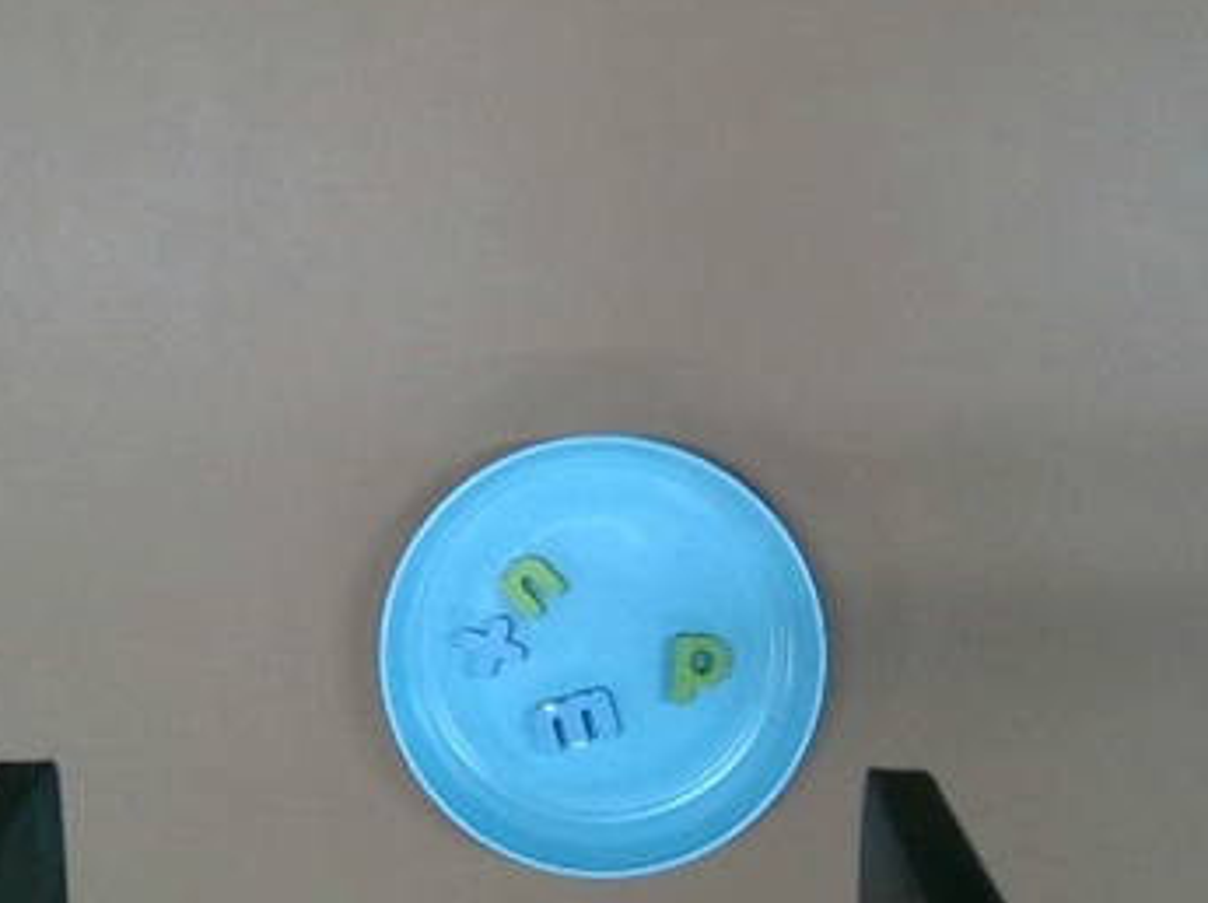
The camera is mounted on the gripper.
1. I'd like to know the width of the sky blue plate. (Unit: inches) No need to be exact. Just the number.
8
